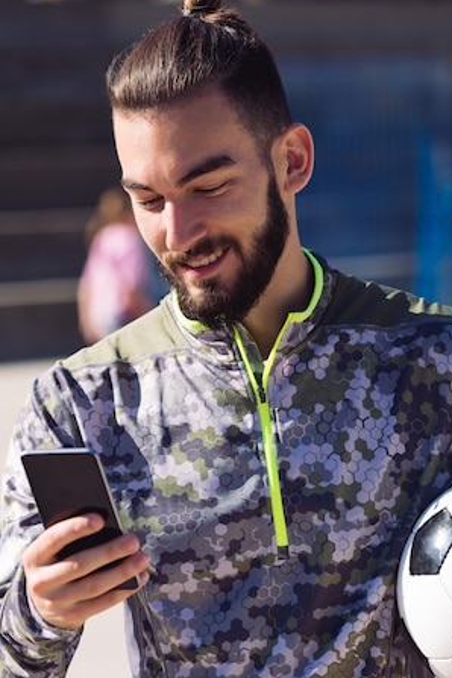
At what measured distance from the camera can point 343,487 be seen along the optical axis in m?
2.01

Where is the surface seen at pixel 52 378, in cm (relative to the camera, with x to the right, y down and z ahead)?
(-22, 5, 207)

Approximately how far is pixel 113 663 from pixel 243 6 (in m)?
12.6

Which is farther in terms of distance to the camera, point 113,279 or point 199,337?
point 113,279

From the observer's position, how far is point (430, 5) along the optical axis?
18.4 m

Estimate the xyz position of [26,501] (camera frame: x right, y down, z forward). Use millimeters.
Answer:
(-248, 202, 2007)

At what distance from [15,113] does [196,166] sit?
12271 millimetres

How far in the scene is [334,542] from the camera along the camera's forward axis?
2.00 metres

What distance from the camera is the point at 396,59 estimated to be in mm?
16540

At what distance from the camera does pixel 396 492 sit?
2.06 metres

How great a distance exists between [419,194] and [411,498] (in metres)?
10.7

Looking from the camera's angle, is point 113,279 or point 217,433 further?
point 113,279

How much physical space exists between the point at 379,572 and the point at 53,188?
11244 millimetres

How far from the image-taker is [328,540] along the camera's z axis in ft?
6.57

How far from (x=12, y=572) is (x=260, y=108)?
2.16 ft

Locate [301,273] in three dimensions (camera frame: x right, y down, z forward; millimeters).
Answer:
(100, -87, 2143)

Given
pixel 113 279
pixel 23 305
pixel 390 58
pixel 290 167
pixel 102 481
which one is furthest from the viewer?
pixel 390 58

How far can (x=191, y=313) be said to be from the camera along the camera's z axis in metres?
2.03

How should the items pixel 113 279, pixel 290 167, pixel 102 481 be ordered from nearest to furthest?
pixel 102 481, pixel 290 167, pixel 113 279

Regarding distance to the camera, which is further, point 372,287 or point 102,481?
point 372,287

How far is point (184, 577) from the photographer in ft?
6.57

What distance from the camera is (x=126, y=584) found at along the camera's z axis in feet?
5.91

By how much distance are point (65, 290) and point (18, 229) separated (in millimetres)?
992
